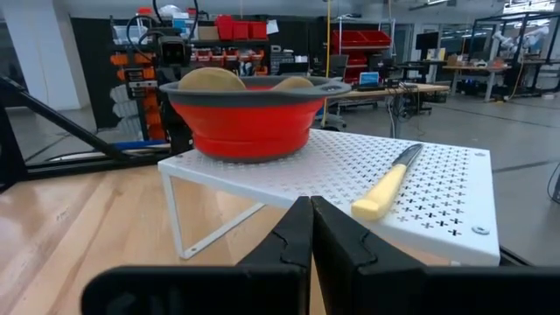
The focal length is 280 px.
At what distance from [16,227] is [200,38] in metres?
2.106

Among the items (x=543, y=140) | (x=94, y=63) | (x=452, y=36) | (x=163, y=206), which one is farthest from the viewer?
(x=452, y=36)

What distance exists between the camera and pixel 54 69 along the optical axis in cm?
449.2

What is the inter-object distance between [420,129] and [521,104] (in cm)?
290.9

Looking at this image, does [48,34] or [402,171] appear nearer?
[402,171]

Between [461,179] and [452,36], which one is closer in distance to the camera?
[461,179]

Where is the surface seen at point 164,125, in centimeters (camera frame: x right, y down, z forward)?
(-28.4, -8.4, 68.9)

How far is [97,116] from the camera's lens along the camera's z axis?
4.335 m

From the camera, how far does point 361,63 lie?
5.404 meters

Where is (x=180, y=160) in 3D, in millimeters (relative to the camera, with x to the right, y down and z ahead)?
(-116, 1, 327)

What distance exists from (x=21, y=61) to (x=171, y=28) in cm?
550.1

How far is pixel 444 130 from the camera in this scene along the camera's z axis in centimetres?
405.2

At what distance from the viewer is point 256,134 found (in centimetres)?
27.9

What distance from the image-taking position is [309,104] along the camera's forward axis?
27.5 cm

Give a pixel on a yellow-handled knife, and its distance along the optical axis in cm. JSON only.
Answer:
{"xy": [386, 185], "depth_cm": 22.4}

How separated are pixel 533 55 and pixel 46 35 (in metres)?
8.303

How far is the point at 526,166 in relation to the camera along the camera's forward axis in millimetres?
2829

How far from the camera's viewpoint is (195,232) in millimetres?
431
